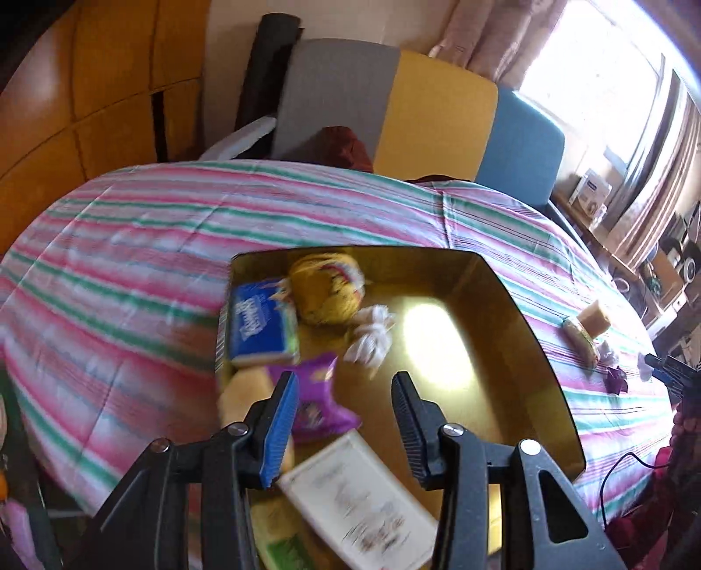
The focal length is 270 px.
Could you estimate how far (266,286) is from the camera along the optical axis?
0.230 meters

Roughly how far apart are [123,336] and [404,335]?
0.290 m

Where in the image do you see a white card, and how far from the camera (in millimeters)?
(364,496), 122 millimeters

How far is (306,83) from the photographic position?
694mm

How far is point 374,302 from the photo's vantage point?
283mm

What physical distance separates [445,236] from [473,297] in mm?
138

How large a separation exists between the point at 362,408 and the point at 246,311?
0.125 meters

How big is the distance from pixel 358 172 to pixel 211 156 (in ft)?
1.191

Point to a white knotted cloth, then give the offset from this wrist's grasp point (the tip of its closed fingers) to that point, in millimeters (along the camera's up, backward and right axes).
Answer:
[370, 336], offset (11, -84, 21)

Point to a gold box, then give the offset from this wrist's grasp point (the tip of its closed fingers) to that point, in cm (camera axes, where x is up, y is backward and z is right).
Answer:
(539, 351), offset (-1.0, -8.1, 19.2)

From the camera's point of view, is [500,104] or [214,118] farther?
[214,118]

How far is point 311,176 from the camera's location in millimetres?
435

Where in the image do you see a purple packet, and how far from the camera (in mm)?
(316, 395), 172 mm

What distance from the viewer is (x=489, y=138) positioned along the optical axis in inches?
28.82

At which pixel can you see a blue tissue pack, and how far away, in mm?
[259,325], 206 mm

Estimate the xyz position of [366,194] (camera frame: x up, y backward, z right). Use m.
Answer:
(0.191, -0.431, 0.038)

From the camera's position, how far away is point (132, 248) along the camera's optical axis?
27.8 cm

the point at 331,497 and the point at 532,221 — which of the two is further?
the point at 532,221

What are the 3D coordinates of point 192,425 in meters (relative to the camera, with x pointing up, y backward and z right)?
(-0.094, -0.174, -0.120)

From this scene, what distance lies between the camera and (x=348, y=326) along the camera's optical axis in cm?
23.9

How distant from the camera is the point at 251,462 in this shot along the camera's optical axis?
0.062 metres

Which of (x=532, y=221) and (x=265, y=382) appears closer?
(x=265, y=382)
